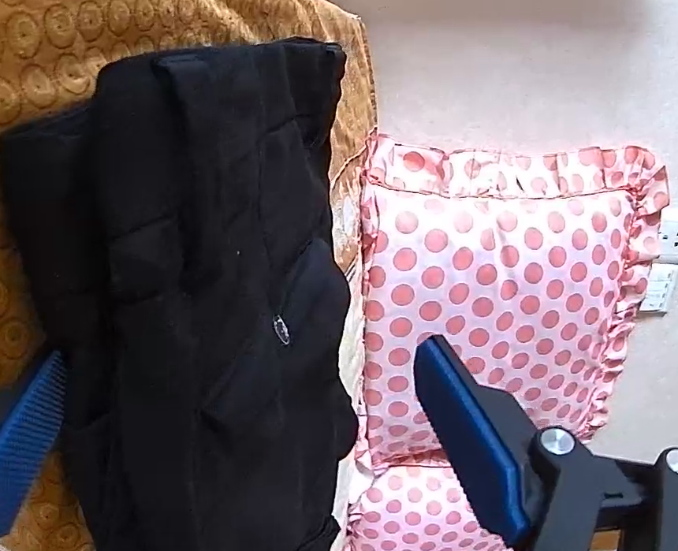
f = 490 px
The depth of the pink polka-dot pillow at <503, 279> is 23.1 inches.
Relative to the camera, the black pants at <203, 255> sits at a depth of 4.3 inches.
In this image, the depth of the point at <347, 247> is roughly 18.1 inches.
